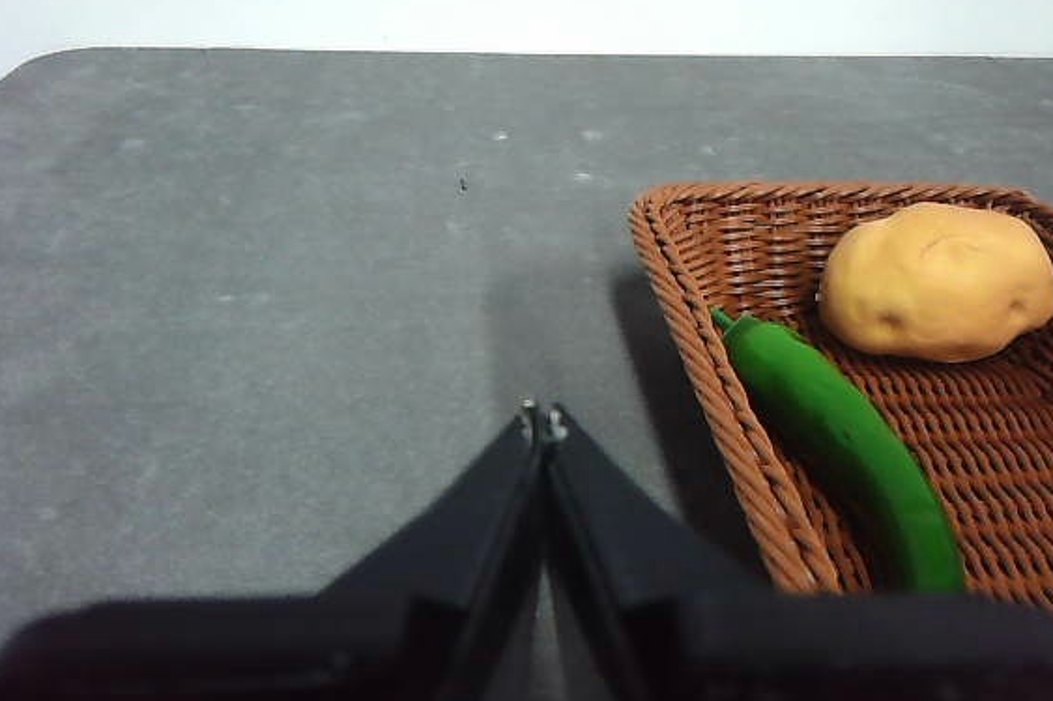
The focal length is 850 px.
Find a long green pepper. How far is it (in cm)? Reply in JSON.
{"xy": [838, 438], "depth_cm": 27.6}
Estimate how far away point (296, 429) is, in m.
0.322
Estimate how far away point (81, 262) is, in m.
0.417
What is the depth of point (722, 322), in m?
0.340
